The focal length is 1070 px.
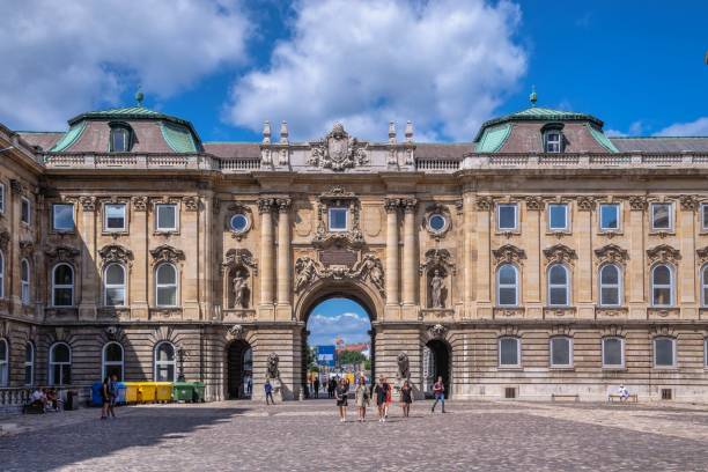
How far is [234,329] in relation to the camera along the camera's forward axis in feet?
212

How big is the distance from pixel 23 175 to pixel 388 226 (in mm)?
21708

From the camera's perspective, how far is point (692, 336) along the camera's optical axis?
209ft

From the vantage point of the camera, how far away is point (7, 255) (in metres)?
56.4

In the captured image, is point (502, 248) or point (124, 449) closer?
point (124, 449)

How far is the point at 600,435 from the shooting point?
32.6 meters

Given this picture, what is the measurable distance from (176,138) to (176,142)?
499 mm

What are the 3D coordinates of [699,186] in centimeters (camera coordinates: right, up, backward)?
(2090, 298, -6450)

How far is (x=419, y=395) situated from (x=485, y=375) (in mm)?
4126

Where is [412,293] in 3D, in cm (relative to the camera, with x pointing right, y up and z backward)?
(357, -350, -6512)

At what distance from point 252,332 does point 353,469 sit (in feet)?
137

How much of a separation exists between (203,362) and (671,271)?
2880cm

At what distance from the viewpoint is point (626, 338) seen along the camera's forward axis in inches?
2512

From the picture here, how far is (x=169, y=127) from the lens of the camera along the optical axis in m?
67.1

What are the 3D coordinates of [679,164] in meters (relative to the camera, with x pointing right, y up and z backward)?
(19.67, 4.30, -64.38)

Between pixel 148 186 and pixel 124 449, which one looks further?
pixel 148 186

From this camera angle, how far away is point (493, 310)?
210 ft

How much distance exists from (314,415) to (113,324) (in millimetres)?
21938

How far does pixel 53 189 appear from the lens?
209ft

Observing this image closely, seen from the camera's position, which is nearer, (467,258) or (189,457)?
(189,457)

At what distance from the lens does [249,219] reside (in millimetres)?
66125
